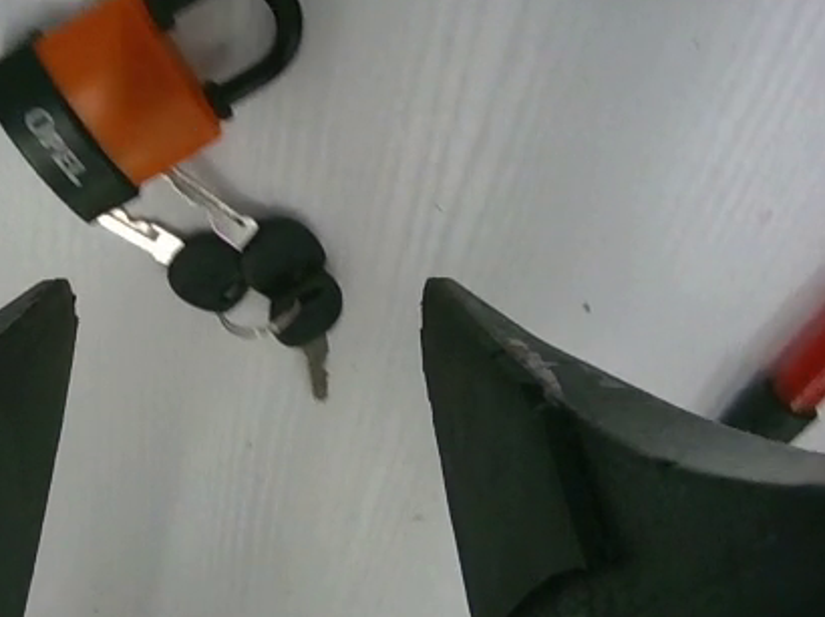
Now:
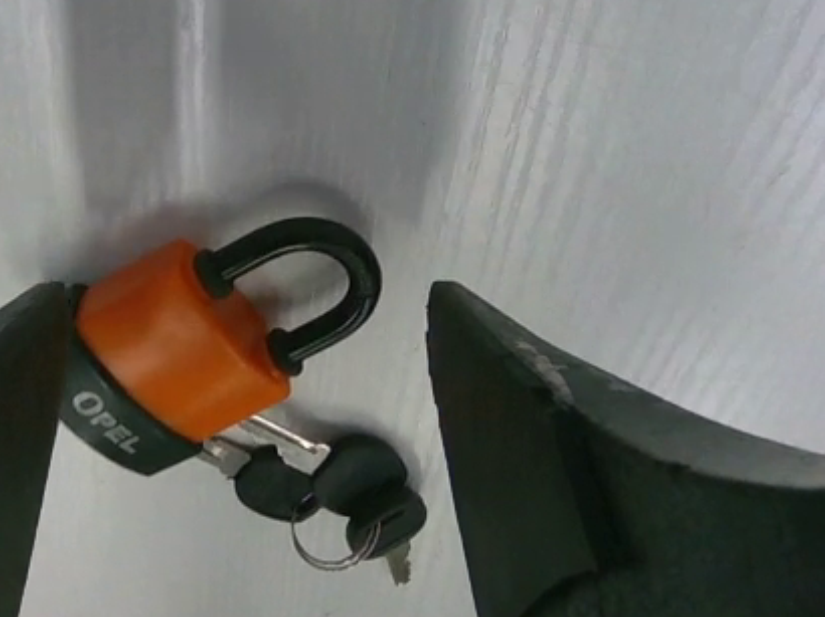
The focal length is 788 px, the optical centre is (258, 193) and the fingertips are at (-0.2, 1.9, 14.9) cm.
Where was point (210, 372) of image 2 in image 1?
[152, 105]
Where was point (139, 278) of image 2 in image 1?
[94, 11]
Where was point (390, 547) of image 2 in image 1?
[308, 338]
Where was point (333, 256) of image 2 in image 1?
out of view
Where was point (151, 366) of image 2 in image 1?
[102, 100]
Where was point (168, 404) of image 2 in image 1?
[113, 138]
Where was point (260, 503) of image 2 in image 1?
[191, 291]
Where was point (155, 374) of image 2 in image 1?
[105, 108]
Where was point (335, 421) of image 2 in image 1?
[262, 200]
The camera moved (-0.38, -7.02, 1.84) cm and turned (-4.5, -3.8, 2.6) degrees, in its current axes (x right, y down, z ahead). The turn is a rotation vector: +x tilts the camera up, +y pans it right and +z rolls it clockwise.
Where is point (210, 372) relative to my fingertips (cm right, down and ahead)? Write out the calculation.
Match in image 1: (152, 105)
Lens distortion: small
With the camera's turn undone = (152, 105) rotated by (4.5, 3.8, -2.6) degrees = (199, 46)
Shift in y = 46 - 372 = -326 px
Pixels from centre = 46 - 193 = -147 px
Depth = (focal length * move down - pixels from centre * move ahead) / shift = (788 * (-7.02) - (-147) * 1.84) / (-326) = (-5531.76 - (-270.48)) / (-326) = -5261.28 / (-326) = 16.1 cm
Right of the camera = (x - centre x) * depth / focal length = (210 - 258) * 16.1 / 788 = -1.0 cm
Down from the camera = (y - centre y) * depth / focal length = (372 - 193) * 16.1 / 788 = 3.7 cm
Offset = (right, down, depth) - fingertips = (-1.0, 3.7, 16.1) - (-0.2, 1.9, 14.9) = (-0.8, 1.8, 1.2) cm
Between the fingers? no
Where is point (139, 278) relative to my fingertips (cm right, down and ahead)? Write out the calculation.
Match in image 1: (94, 11)
Lens distortion: small
With the camera's turn undone = (94, 11) rotated by (4.5, 3.8, -2.6) degrees = (135, -46)
Shift in y = -46 - 278 = -324 px
Pixels from centre = -46 - 193 = -239 px
Depth = (focal length * move down - pixels from centre * move ahead) / shift = (788 * (-7.02) - (-239) * 1.84) / (-324) = (-5531.76 - (-439.76)) / (-324) = -5092 / (-324) = 15.7 cm
Right of the camera = (x - centre x) * depth / focal length = (139 - 258) * 15.7 / 788 = -2.4 cm
Down from the camera = (y - centre y) * depth / focal length = (278 - 193) * 15.7 / 788 = 1.7 cm
Offset = (right, down, depth) - fingertips = (-2.4, 1.7, 15.7) - (-0.2, 1.9, 14.9) = (-2.2, -0.2, 0.8) cm
Between the fingers? maybe
